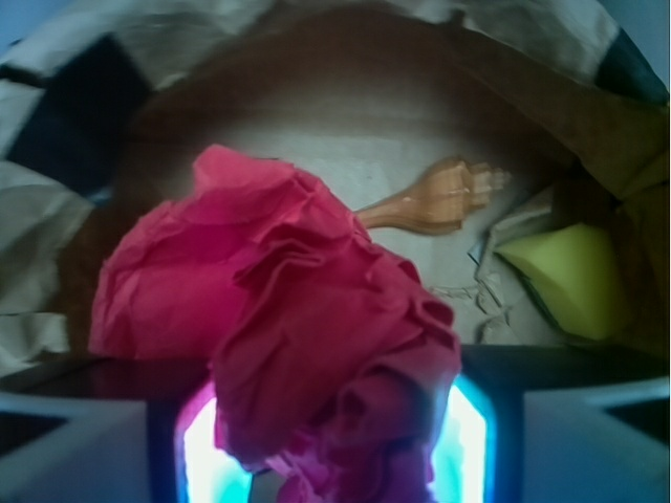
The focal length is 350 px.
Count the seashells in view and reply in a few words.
One seashell

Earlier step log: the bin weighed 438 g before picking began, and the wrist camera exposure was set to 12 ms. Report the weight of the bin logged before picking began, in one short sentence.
The bin weighed 438 g before picking began.

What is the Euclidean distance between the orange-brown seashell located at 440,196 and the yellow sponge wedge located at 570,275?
approximately 0.069 m

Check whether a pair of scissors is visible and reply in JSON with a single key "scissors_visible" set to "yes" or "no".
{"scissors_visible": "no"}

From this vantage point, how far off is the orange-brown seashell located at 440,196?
approximately 0.162 m

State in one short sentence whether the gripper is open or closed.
The gripper is open, with its jaws apart around crumpled paper.

